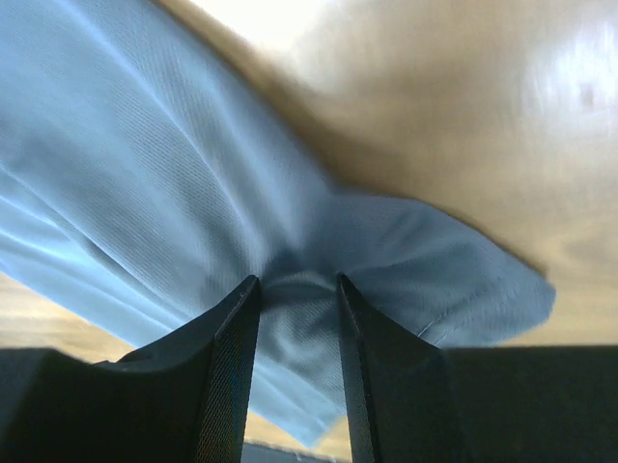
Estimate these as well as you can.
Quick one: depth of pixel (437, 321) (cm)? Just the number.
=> 14.6
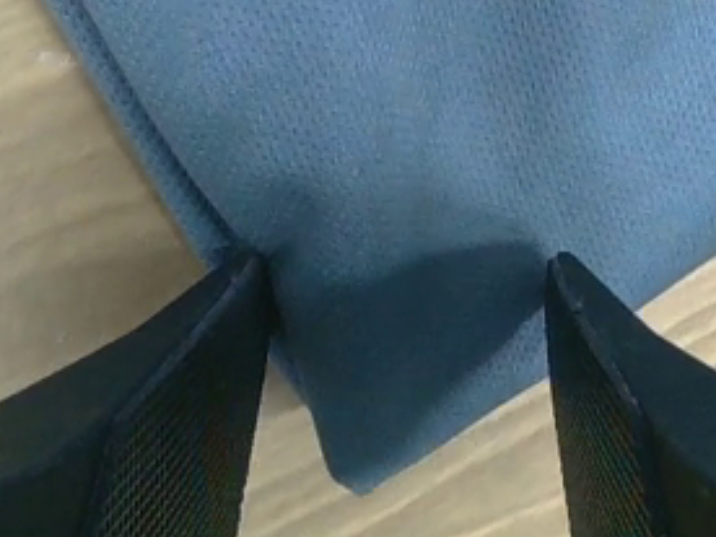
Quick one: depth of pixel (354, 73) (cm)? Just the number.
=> 14.3
